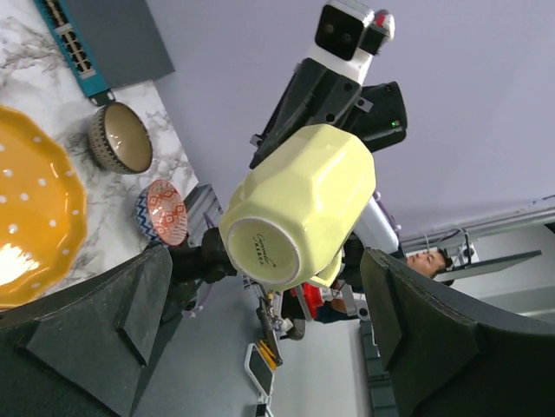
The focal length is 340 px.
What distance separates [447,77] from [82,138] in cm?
71.1

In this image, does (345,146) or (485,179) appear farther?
(485,179)

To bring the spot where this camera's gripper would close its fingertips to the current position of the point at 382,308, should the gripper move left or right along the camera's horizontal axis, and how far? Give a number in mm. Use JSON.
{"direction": "right", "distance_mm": 43}

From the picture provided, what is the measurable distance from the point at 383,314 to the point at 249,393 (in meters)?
0.848

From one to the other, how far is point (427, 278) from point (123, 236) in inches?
21.23

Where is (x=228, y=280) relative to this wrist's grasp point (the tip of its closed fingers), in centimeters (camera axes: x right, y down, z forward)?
(-12.9, 15.8, 74.3)

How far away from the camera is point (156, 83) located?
2.643 ft

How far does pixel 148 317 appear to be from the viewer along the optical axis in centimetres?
12.4

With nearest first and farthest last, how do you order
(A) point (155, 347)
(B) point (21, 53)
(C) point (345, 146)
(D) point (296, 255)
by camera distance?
(D) point (296, 255), (C) point (345, 146), (B) point (21, 53), (A) point (155, 347)

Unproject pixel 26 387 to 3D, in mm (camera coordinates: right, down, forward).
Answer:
(-49, 34, 65)

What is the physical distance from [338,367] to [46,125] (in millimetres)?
2902

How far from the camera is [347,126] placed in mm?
320

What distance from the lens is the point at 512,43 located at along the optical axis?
673 millimetres

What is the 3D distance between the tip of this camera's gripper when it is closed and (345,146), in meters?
0.116

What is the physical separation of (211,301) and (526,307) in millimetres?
3218

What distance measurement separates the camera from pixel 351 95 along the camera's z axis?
0.958ft

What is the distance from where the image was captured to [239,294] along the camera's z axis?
93.8cm

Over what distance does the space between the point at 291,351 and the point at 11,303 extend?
9.859 ft

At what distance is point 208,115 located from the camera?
33.05 inches

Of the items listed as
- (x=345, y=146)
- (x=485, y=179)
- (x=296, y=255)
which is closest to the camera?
(x=296, y=255)

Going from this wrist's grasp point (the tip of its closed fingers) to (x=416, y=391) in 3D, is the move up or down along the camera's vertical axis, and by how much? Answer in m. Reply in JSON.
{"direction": "down", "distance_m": 0.029}

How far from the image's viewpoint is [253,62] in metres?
0.773

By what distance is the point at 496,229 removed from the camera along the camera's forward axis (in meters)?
0.852

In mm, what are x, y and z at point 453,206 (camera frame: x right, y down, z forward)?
(439, -16, 859)

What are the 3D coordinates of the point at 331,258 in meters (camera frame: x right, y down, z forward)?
(0.030, 0.027, 0.198)

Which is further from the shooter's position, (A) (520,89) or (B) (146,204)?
(A) (520,89)
